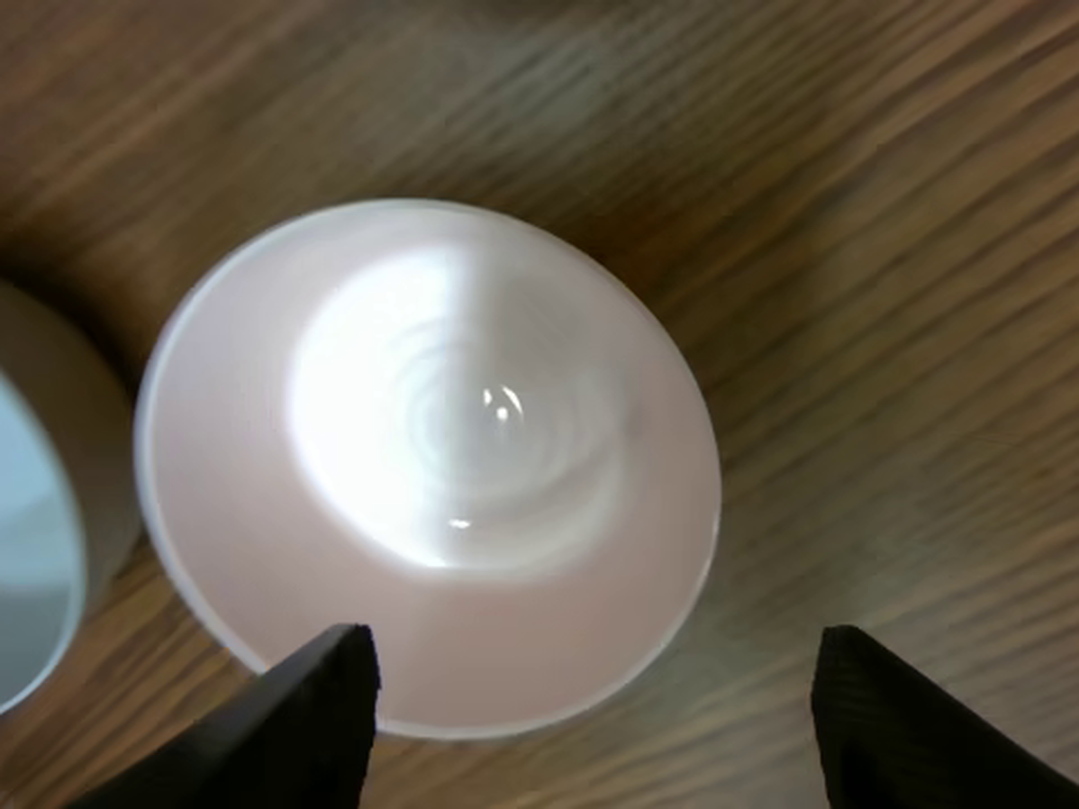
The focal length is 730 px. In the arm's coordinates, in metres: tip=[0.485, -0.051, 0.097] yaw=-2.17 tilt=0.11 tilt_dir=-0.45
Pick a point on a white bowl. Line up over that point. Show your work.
White bowl: at (1, 470)
Where the gripper would land: (591, 413)
Offset right in the image ≈ -0.169 m
Offset up in the image ≈ -0.021 m
Image right, in the arm's axes = (cos(yaw), sin(yaw)) = (cos(-2.17), sin(-2.17)) = (-0.564, -0.826)
Image up, in the arm's axes = (-sin(yaw), cos(yaw)) = (0.826, -0.564)
Move = offset right × image right + offset up × image up = -0.169 × (-0.564, -0.826) + (-0.021) × (0.826, -0.564) = (0.078, 0.151) m
New position = tip + move = (0.485, -0.051) + (0.078, 0.151) = (0.563, 0.100) m
Length of the move = √(0.078² + 0.151²) = 0.170 m
Lined up already (within 0.02 m)? 0.170 ≥ 0.02, so no
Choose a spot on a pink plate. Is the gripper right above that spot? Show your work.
Pink plate: at (425, 459)
Where the gripper would land: (591, 413)
Offset right in the image ≈ -0.044 m
Offset up in the image ≈ -0.013 m
Image right, in the arm's axes = (cos(yaw), sin(yaw)) = (cos(-2.17), sin(-2.17)) = (-0.564, -0.826)
Image up, in the arm's axes = (-sin(yaw), cos(yaw)) = (0.826, -0.564)
Move = offset right × image right + offset up × image up = -0.044 × (-0.564, -0.826) + (-0.013) × (0.826, -0.564) = (0.014, 0.044) m
New position = tip + move = (0.485, -0.051) + (0.014, 0.044) = (0.499, -0.007) m
Length of the move = √(0.014² + 0.044²) = 0.046 m
Lined up (within 0.02 m)? 0.046 ≥ 0.02, so no
